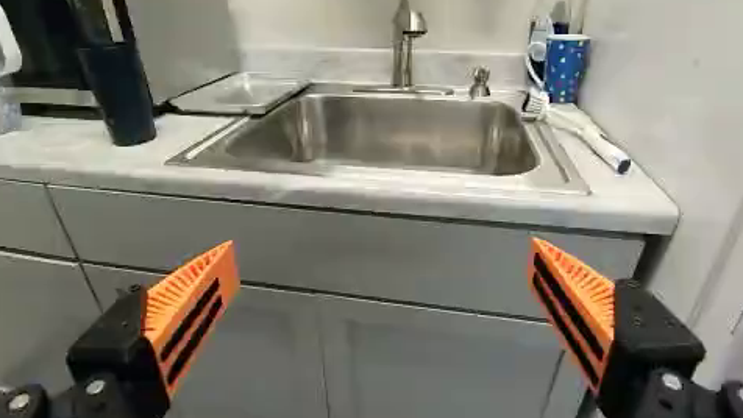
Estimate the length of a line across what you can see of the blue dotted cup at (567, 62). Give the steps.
Real size ≈ 14.4 cm
Endpoints: (567, 35), (567, 102)
Apparent size = 102 - 35 = 67 px
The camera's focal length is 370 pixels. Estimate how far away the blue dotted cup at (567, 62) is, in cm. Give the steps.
Distance from the camera = focal length * real size / apparent size = 370 * 14.4 / 67 = 79.5 cm
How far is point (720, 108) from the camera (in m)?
0.395
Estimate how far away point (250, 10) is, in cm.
105.6
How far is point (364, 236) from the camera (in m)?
0.542
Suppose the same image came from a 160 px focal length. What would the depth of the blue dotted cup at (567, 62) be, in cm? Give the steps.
Distance from the camera = focal length * real size / apparent size = 160 * 14.4 / 67 = 34.4 cm
